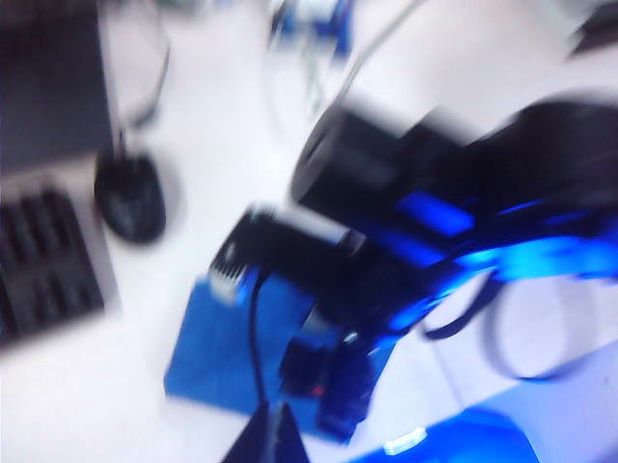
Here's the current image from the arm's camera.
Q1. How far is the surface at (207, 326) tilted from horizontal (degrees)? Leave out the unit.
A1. 11

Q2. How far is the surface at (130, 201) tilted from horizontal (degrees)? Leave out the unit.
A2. 4

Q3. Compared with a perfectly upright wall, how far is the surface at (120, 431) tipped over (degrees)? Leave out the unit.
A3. 90

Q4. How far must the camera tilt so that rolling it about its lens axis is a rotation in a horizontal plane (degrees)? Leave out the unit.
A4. 20

